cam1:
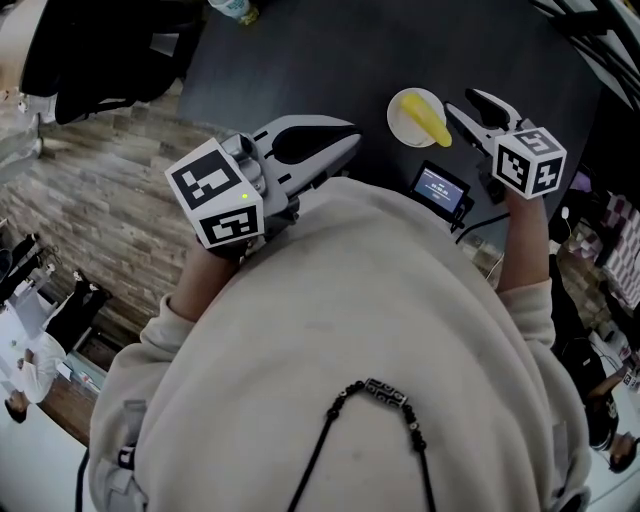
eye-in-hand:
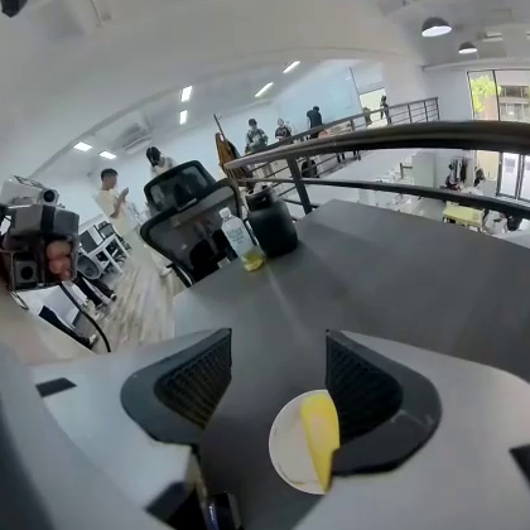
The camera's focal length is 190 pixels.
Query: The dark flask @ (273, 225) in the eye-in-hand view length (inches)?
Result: 8.1
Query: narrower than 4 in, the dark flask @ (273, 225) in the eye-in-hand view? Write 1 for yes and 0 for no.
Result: 0
